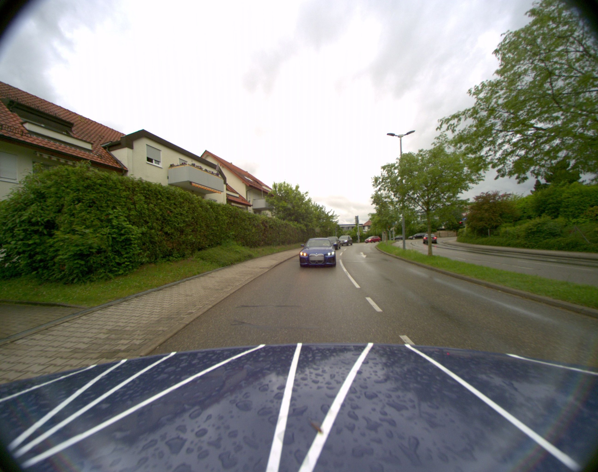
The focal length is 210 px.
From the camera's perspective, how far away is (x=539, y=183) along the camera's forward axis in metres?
5.40

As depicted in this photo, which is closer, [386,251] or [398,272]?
[398,272]

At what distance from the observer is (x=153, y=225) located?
772 centimetres

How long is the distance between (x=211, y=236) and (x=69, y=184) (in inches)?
250

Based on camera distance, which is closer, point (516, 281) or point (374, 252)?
point (516, 281)

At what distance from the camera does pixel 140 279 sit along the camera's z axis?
6822mm

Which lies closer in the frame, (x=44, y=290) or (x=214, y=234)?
(x=44, y=290)

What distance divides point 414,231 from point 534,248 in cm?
4822

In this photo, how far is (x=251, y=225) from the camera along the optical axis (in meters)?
15.7

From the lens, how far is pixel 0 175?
9513 millimetres

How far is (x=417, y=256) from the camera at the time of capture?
12913 mm

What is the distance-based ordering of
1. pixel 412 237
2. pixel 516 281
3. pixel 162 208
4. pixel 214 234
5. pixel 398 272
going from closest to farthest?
1. pixel 516 281
2. pixel 162 208
3. pixel 398 272
4. pixel 214 234
5. pixel 412 237

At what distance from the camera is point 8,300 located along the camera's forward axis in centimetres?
563

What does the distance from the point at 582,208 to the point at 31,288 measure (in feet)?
101

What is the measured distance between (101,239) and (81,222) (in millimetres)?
631

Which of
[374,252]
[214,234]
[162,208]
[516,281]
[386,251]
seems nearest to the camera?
[516,281]

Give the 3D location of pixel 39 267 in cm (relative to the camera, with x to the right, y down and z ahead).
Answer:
(-749, 84, 603)

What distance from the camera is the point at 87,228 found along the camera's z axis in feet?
19.1

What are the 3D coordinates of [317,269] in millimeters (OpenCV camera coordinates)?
(850, 1560, 10576)

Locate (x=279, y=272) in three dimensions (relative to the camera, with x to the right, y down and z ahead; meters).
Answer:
(-0.99, 1.61, 9.87)

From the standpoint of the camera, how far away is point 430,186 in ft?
33.0

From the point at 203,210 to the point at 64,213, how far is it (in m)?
5.47

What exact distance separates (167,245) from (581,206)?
27.7 m
